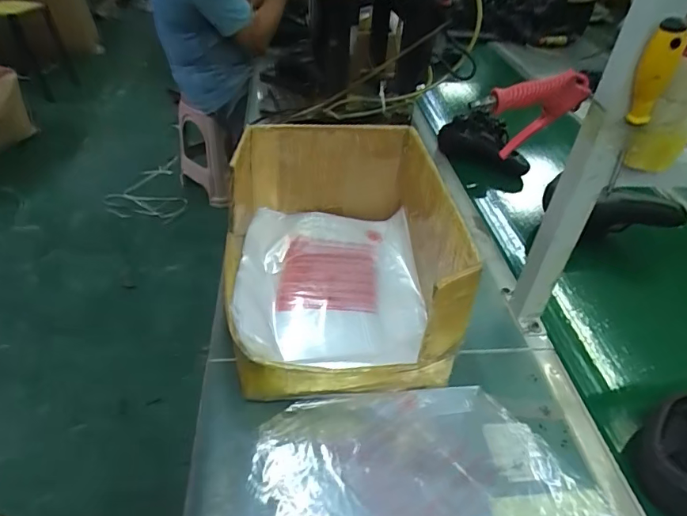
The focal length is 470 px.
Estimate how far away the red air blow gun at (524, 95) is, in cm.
61.3
